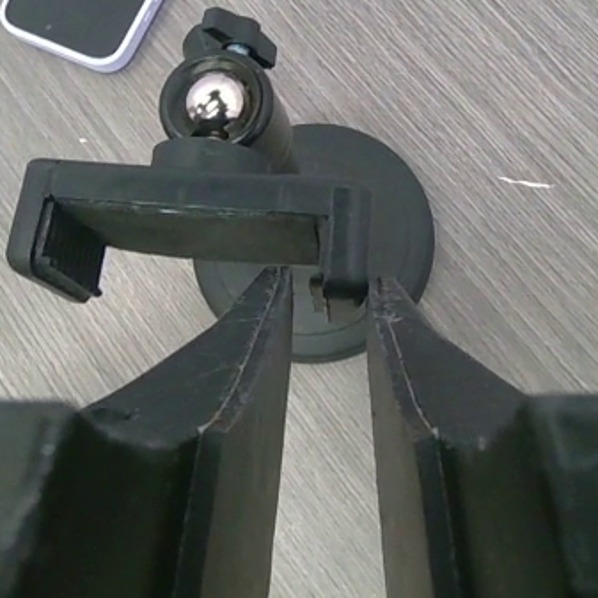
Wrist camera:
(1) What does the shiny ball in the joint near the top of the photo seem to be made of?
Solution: It seems to be made of polished metal.
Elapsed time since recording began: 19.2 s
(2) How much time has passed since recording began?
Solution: 19.2 s
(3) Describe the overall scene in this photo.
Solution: A black phone holder with a ball joint and a clamp stands on a grey surface with a streaky, wood-like grain. Two dark gripper fingers reach up from the bottom edge toward the holder. Part of a dark-faced object with a pale lavender edge shows in the top left corner.
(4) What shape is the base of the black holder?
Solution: Round, like a disc
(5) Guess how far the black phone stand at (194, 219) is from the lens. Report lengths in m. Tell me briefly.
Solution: The range from the camera to the black phone stand at (194, 219) is 0.140 meters.
